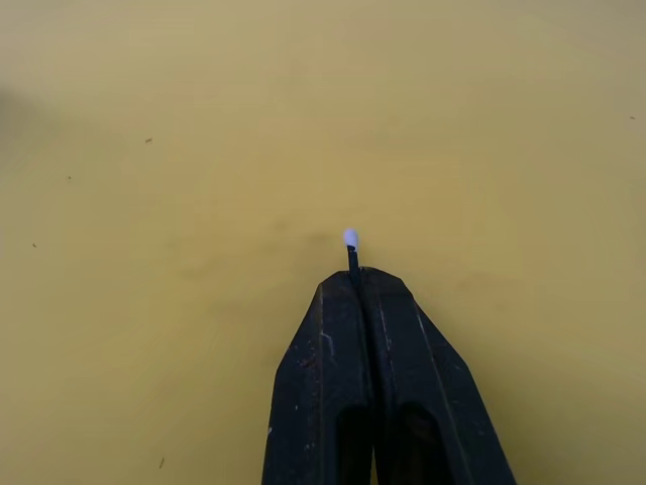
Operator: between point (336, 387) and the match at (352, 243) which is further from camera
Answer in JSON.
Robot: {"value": "match at (352, 243)"}
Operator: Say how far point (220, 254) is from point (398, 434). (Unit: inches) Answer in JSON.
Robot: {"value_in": 2.7}
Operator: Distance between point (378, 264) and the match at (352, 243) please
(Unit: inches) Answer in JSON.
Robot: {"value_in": 0.4}
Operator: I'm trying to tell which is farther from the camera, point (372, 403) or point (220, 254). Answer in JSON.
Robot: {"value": "point (220, 254)"}
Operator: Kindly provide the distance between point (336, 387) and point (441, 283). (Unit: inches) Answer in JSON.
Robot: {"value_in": 1.9}
